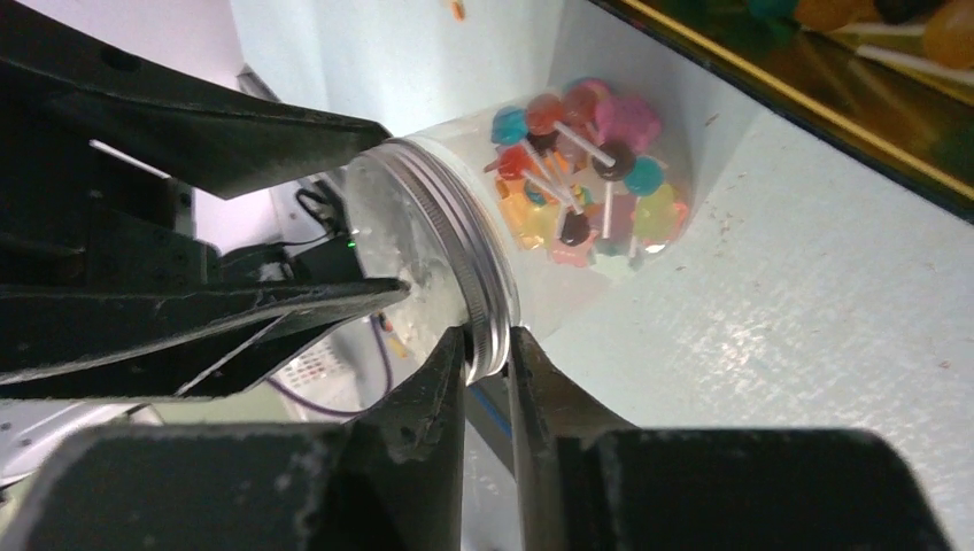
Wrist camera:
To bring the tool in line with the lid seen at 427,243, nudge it left.
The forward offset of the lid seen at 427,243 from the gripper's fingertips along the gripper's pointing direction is 15 mm.
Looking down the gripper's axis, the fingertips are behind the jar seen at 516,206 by 26 mm.
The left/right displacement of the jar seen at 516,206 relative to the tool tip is 8 mm to the right.
